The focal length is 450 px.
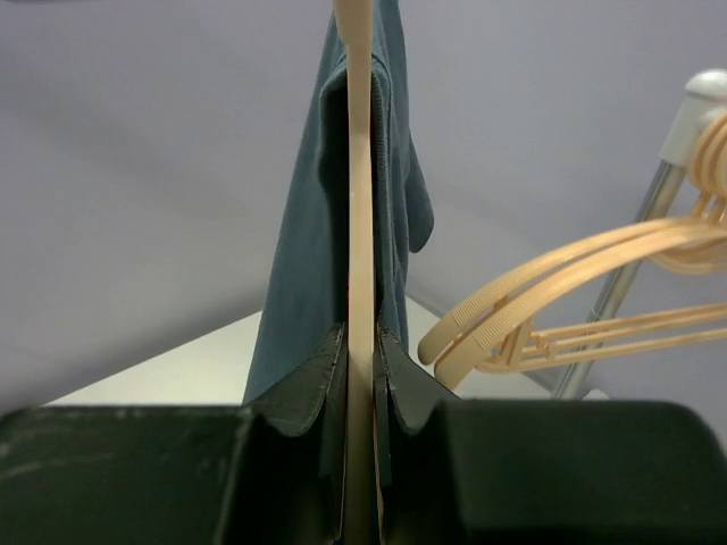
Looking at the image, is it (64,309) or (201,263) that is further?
(201,263)

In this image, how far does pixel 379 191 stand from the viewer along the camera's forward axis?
0.148 meters

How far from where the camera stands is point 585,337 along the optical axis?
377mm

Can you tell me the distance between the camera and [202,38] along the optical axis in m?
0.608

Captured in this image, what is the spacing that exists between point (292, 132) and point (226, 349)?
0.389m

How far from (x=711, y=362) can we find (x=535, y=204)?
29.2cm

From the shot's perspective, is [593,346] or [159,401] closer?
[593,346]

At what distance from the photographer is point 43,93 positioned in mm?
520

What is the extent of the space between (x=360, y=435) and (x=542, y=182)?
605 mm

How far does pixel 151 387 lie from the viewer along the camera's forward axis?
0.687m

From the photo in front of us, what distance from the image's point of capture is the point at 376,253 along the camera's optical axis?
0.141 m

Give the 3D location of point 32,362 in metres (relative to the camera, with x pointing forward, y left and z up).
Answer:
(0.650, 0.481, -0.135)

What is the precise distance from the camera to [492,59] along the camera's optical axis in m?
0.623

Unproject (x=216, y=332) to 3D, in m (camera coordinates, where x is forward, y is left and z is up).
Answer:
(0.800, 0.256, -0.110)

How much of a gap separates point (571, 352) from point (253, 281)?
0.627 meters

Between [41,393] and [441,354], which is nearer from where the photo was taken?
[441,354]

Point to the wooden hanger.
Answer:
(359, 170)

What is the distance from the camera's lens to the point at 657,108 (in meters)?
0.493
